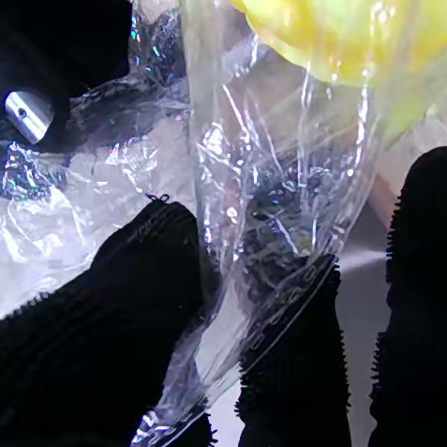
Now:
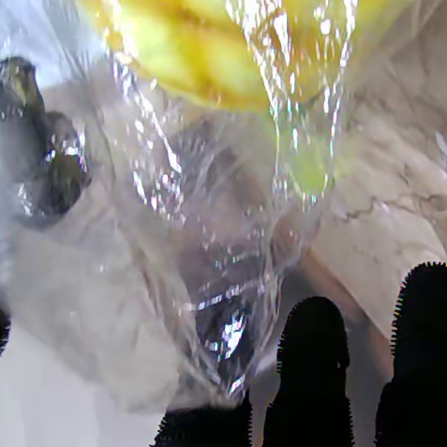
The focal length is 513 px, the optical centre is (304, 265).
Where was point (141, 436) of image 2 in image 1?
hidden
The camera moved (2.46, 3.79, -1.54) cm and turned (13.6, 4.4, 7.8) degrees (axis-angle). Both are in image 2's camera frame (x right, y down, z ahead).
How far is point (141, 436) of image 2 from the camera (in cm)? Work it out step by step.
Match in image 1: hidden, so can't triangulate
Depth by eye ≈ 55.2 cm
